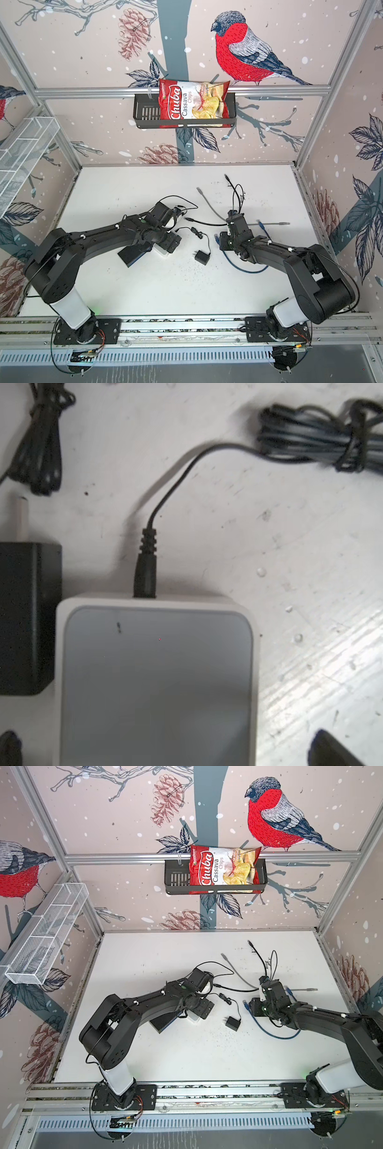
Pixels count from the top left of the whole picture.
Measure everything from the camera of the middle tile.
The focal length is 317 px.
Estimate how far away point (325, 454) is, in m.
0.117
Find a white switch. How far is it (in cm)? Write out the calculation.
Pixel: (153, 704)
Endpoints: (54, 723), (256, 729)
Span in pixels = sqrt((256 - 54)**2 + (729 - 723)**2) = 202 px
Physical span ~ 6.9 cm
Distance from the camera = focal length * physical span / span in pixels = 317 * 6.9 / 202 = 10.8 cm
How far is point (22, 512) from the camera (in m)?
0.121
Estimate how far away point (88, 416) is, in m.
0.129
